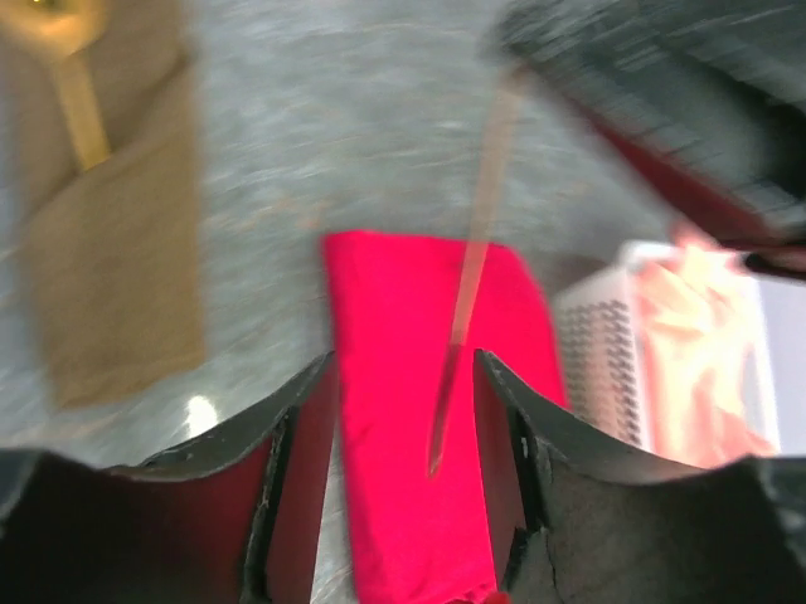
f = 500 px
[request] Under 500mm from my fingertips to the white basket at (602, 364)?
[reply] yes
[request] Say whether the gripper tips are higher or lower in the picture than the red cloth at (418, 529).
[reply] The gripper tips are higher in the picture.
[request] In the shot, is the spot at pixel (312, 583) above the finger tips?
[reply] No.
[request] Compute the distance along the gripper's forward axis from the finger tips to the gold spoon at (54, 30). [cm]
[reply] Depth-wise, along the approach, the gold spoon at (54, 30) lies in front of the fingers by 17.3cm.
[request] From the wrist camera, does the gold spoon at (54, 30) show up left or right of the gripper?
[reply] Aligning the TCP with the gold spoon at (54, 30) requires a shift to the left.
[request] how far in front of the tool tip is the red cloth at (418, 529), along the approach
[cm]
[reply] The forward offset of the red cloth at (418, 529) from the gripper's fingertips along the tool axis is 1.4cm.
